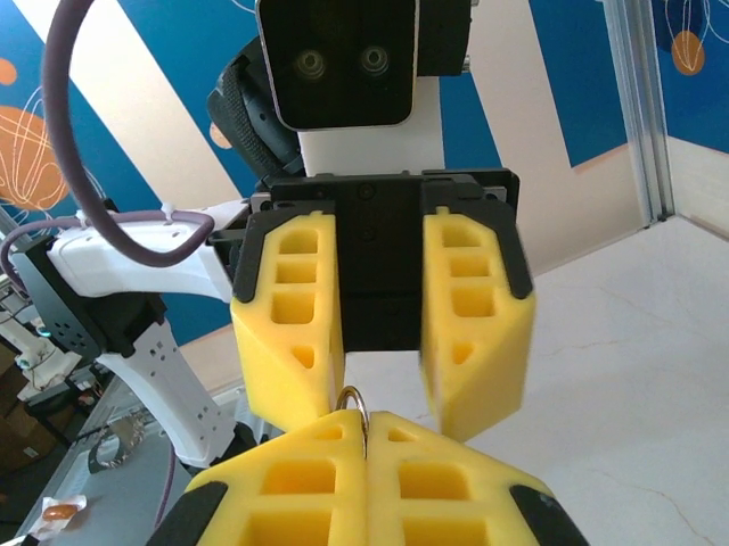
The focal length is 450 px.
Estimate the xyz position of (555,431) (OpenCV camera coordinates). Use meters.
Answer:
(0.229, 0.189, 0.528)

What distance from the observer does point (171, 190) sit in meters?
0.732

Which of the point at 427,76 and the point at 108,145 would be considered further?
the point at 108,145

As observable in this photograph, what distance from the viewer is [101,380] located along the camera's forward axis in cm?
126.5

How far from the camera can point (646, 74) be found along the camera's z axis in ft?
2.198

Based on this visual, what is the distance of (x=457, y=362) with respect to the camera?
0.321 feet

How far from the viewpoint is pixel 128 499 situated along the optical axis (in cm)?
76.5

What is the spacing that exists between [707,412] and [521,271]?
50.7 centimetres

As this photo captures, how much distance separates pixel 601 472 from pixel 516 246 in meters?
0.463

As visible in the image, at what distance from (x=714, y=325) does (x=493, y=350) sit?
0.612 meters

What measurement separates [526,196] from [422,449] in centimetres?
77.6

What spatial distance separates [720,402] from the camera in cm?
47.4

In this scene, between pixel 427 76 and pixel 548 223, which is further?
pixel 548 223

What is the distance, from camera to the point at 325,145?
156 mm

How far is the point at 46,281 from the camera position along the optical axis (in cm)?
35.9

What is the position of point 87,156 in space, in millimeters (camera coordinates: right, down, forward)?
(-433, -184, 698)

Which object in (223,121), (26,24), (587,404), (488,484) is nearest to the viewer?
(488,484)

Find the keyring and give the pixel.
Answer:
(351,389)
